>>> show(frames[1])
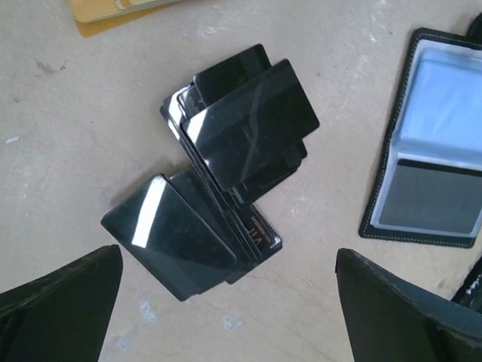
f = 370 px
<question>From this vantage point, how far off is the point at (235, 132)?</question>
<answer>About 24.9 cm from the camera.</answer>
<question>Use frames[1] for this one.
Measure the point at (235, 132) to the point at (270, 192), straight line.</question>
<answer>About 5.7 cm apart.</answer>
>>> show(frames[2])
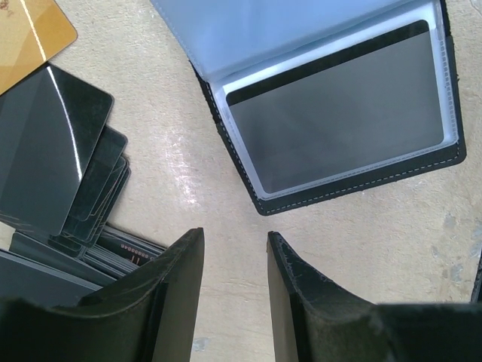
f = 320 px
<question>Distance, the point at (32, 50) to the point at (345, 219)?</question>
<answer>It's about 17.7 cm.</answer>
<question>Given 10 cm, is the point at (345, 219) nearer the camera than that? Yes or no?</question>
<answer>No.</answer>
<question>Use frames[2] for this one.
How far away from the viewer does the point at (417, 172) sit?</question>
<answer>I'd estimate 15.2 cm.</answer>
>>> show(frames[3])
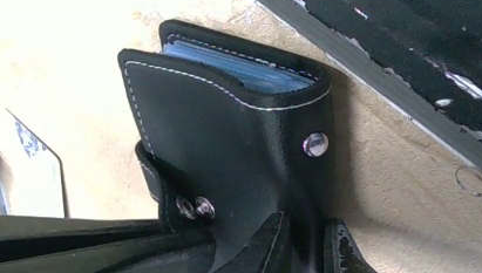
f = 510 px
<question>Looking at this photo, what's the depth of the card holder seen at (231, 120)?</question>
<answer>13.8 cm.</answer>
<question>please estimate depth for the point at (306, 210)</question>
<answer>I'd say 13.7 cm.</answer>
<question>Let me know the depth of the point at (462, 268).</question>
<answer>Estimated at 12.5 cm.</answer>
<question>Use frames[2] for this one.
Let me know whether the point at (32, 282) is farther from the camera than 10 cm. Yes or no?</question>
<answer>Yes.</answer>
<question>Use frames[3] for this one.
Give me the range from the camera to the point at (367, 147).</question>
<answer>I'd say 13.2 cm.</answer>
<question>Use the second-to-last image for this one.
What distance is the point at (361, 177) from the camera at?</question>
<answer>Close to 15.5 cm.</answer>
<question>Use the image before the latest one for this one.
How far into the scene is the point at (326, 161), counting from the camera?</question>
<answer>That's 15.2 cm.</answer>
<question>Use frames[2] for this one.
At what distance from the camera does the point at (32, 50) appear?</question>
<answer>Roughly 15.5 cm.</answer>
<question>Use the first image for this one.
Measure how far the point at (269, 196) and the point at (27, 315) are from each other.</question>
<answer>That's roughly 21.1 cm.</answer>
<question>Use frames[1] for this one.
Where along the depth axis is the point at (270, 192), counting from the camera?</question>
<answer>Close to 28.1 cm.</answer>
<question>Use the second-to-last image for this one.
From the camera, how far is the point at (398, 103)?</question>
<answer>Estimated at 13.5 cm.</answer>
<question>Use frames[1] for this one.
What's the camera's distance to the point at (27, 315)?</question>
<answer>The camera is 8.3 cm from the point at (27, 315).</answer>
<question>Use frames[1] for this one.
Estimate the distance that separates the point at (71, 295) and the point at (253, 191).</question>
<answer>Just about 17.0 cm.</answer>
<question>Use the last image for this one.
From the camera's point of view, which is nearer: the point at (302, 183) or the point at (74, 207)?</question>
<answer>The point at (302, 183) is closest.</answer>
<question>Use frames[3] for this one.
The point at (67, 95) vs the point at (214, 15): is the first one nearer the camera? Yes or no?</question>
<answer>No.</answer>
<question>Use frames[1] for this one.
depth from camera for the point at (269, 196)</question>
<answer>Depth: 28.1 cm.</answer>
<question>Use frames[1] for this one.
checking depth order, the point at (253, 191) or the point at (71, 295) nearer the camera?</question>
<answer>Closer: the point at (71, 295)</answer>
